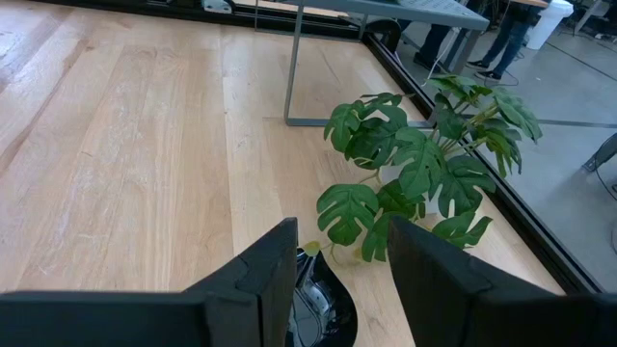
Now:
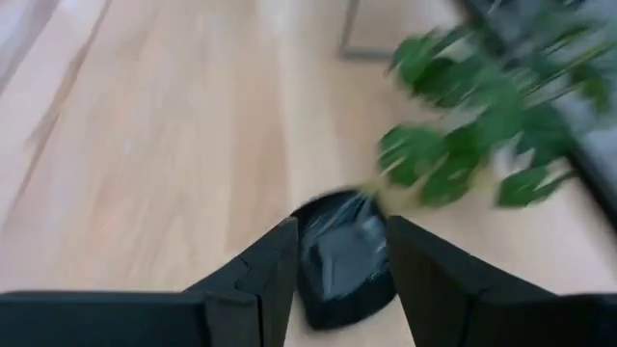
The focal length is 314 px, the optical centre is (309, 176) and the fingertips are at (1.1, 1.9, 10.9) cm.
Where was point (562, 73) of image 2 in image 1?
[468, 131]
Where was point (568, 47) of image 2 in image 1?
[471, 107]
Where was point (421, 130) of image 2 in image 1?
[358, 186]
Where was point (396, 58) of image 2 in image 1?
[330, 124]
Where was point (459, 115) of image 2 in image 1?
[390, 170]
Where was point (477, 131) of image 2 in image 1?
[408, 184]
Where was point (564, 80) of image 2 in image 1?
[473, 135]
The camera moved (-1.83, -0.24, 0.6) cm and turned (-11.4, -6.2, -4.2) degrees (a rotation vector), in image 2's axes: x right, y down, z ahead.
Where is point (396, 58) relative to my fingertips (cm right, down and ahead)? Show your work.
Same point in image 1: (330, 124)
Lens distortion: small
Without the rotation = (330, 124) rotated by (11.4, 6.2, 4.2) degrees = (373, 59)
Disparity in x = 373 - 396 = -23 px
Pixels from centre = 373 - 309 = 64 px
Depth = (focal length × move right - pixels from centre × move ahead) / disparity = (314 × (-1.83) - 64 × 0.6) / (-23) = (-574.62 - 38.4) / (-23) = -613.02 / (-23) = 26.7 cm
Right of the camera = (x - centre x) × depth / focal length = (396 - 309) × 26.7 / 314 = 7.4 cm
Down from the camera = (y - centre y) × depth / focal length = (58 - 176) × 26.7 / 314 = -10.0 cm
Offset = (right, down, depth) - fingertips = (7.4, -10.0, 26.7) - (1.1, 1.9, 10.9) = (6.3, -11.9, 15.8) cm
Would closing now pinch that exact spot? no
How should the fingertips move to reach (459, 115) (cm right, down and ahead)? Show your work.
Same point in image 1: (390, 170)
Lens distortion: small
Without the rotation = (390, 170) rotated by (11.4, 6.2, 4.2) degrees = (432, 113)
Disparity in x = 432 - 459 = -27 px
Pixels from centre = 432 - 309 = 123 px
Depth = (focal length × move right - pixels from centre × move ahead) / disparity = (314 × (-1.83) - 123 × 0.6) / (-27) = (-574.62 - 73.8) / (-27) = -648.42 / (-27) = 24.0 cm
Right of the camera = (x - centre x) × depth / focal length = (459 - 309) × 24.0 / 314 = 11.5 cm
Down from the camera = (y - centre y) × depth / focal length = (115 - 176) × 24.0 / 314 = -4.7 cm
Offset = (right, down, depth) - fingertips = (11.5, -4.7, 24.0) - (1.1, 1.9, 10.9) = (10.4, -6.6, 13.1) cm
Would closing now pinch that exact spot? no
